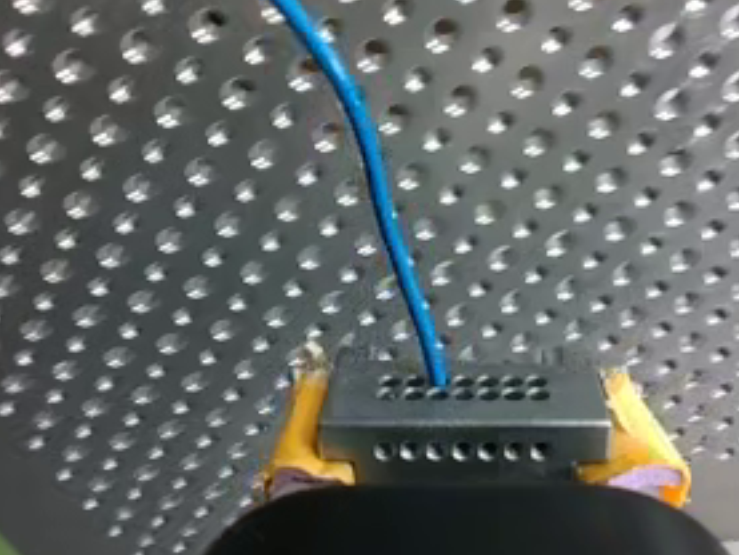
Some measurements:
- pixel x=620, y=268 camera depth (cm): 27.5
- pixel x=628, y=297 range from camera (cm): 28.0
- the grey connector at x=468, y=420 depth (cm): 11.1
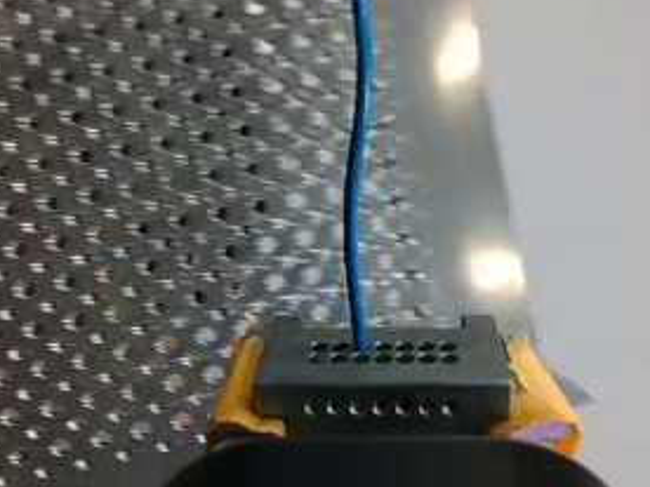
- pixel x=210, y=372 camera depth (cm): 36.6
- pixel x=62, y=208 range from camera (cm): 36.2
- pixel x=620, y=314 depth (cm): 39.8
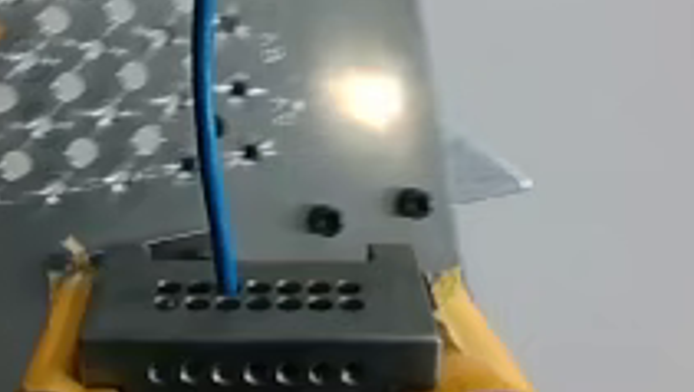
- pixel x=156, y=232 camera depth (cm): 29.7
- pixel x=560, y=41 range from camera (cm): 34.7
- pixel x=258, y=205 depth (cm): 30.5
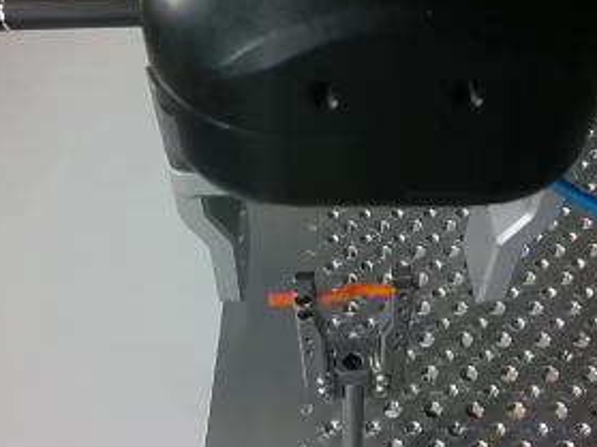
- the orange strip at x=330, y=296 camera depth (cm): 17.4
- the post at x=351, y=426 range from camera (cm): 23.4
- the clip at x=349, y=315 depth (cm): 35.9
